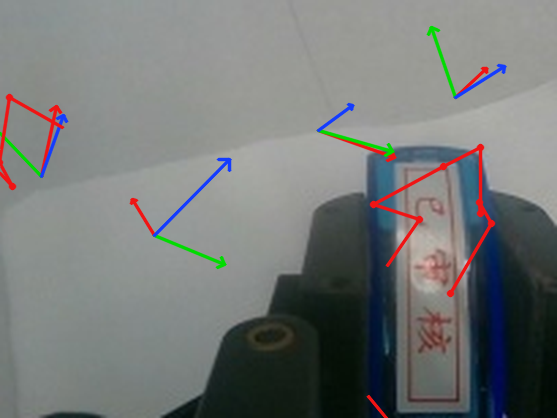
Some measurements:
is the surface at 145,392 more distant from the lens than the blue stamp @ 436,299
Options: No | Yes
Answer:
Yes
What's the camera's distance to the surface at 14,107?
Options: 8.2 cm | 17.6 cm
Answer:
17.6 cm
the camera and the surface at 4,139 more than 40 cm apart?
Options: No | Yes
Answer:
No
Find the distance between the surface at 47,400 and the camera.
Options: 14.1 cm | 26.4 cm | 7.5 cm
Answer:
14.1 cm
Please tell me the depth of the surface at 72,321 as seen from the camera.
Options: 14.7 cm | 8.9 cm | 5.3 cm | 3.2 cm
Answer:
14.7 cm
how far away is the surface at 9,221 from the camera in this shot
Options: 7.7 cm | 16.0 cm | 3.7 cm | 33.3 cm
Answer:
16.0 cm
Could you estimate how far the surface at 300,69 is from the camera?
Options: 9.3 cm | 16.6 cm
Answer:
16.6 cm
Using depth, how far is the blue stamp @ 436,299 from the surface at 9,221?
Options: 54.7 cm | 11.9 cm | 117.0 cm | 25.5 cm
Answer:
11.9 cm
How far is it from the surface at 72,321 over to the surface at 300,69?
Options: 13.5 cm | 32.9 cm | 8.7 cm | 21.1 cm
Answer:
8.7 cm
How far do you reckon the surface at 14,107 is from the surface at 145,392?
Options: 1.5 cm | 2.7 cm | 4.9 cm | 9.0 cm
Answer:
9.0 cm
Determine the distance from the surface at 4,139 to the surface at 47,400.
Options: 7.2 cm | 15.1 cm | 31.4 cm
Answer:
7.2 cm
